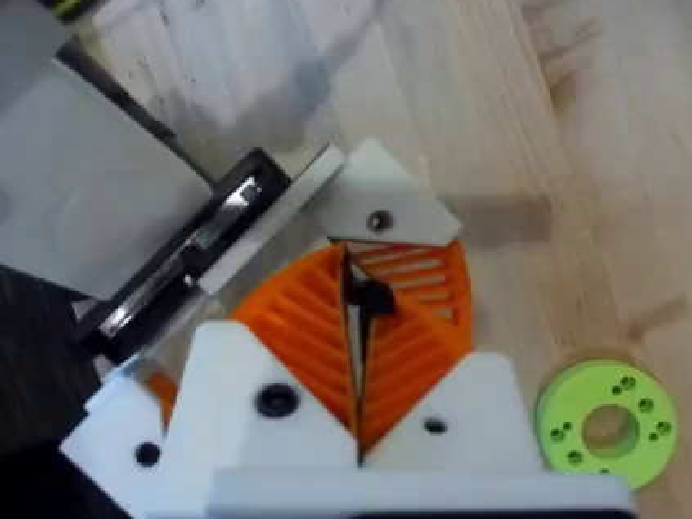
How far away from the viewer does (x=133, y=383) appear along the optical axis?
9.36 inches

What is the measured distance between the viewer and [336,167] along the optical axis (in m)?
0.224

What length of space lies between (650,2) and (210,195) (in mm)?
331

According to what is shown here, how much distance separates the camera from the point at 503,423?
0.143 metres

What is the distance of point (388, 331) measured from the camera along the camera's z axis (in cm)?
17.2

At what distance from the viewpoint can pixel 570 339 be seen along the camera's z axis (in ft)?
1.336

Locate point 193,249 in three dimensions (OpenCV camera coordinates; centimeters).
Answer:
(-5.6, -0.4, 21.9)

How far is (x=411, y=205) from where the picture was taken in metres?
0.235

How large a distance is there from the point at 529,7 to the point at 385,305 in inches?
11.71

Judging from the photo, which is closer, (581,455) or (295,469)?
(295,469)

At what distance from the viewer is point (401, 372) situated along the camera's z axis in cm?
16.2

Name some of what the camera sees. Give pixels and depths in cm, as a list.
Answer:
- thin black screw (373, 298): 17.9 cm

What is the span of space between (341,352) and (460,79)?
0.285 metres

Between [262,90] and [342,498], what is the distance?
1.120 ft

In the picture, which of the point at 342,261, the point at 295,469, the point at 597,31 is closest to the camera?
the point at 295,469

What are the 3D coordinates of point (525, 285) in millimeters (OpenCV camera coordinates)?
(122, 18, 405)

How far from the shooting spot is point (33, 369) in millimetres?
1167

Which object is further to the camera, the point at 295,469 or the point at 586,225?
the point at 586,225
